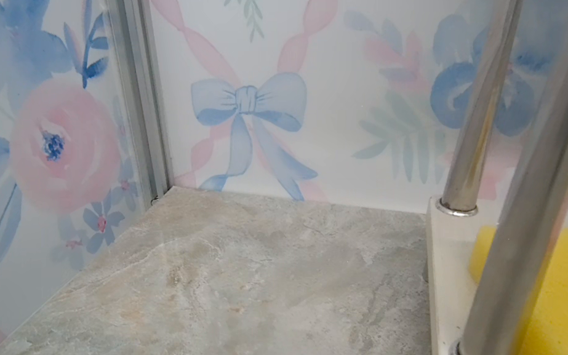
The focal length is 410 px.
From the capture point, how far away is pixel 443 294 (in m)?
0.229

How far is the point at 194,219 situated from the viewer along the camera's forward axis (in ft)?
1.472

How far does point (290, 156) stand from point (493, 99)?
269 mm

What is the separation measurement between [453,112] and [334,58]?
138mm

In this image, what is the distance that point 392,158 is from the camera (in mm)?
487

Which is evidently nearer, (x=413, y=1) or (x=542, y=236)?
(x=542, y=236)

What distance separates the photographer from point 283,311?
31.5cm

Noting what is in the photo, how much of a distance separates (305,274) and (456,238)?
0.133 metres

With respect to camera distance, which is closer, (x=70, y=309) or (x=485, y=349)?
(x=485, y=349)

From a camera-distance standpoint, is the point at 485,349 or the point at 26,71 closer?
the point at 485,349

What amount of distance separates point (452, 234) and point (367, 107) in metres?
0.219

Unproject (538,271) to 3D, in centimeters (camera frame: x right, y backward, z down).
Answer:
(9.5, -15.0, 3.3)

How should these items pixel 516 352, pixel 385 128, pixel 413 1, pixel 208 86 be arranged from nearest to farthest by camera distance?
pixel 516 352 → pixel 413 1 → pixel 385 128 → pixel 208 86

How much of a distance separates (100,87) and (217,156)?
0.150m

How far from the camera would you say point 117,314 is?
0.314 metres

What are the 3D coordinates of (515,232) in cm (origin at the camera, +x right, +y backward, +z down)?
(8.5, -14.9, 1.9)

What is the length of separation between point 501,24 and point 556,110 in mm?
160

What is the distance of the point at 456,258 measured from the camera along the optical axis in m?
0.264

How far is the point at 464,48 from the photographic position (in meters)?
0.439

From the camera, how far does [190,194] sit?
1.648 ft

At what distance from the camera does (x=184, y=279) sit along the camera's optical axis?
0.356 meters

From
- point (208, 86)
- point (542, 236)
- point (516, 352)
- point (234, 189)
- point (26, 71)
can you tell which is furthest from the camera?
point (234, 189)

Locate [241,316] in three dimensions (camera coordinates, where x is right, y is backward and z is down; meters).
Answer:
(-0.033, -0.311, 0.103)
